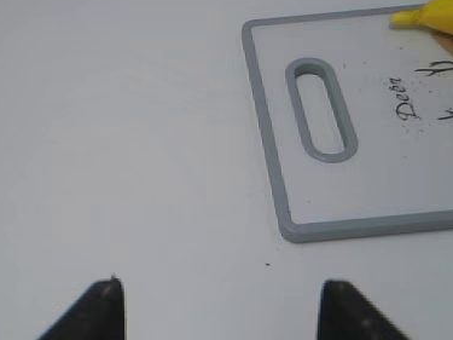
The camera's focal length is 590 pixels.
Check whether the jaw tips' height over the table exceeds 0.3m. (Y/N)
N
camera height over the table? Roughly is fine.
The camera is 0.33m above the table.
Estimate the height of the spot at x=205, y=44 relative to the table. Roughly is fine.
The spot at x=205, y=44 is 0.00m above the table.
